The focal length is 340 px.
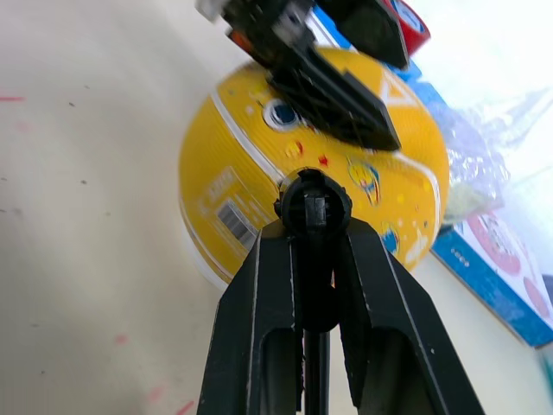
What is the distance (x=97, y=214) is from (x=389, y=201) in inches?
6.86

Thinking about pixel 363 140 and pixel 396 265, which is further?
pixel 363 140

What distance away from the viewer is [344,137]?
0.514ft

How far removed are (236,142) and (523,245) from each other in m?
0.613

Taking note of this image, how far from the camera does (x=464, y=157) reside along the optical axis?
0.422m

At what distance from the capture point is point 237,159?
0.506ft

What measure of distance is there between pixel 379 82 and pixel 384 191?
0.196 feet

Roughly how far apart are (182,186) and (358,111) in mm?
92

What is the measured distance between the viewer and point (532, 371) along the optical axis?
18.87 inches

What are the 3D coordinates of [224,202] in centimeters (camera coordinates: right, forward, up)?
(-2.5, 15.8, 0.0)

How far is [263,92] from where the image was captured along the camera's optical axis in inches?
6.29

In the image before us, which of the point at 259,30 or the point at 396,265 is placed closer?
the point at 396,265

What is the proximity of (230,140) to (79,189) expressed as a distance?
120 mm

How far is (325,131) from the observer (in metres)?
0.157

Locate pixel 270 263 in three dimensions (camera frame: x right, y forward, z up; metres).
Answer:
(-0.002, 0.071, -0.013)

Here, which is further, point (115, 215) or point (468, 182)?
point (468, 182)

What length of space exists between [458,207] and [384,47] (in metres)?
0.282

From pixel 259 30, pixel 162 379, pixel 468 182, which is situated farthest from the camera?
pixel 468 182

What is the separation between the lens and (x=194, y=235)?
16.9 cm

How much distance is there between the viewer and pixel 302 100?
5.95 inches

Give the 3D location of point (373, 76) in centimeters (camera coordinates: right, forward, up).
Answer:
(5.0, 17.6, 6.6)

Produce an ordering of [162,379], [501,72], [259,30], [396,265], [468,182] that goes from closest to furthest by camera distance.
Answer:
[396,265]
[259,30]
[162,379]
[468,182]
[501,72]

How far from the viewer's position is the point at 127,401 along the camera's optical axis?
0.174 m
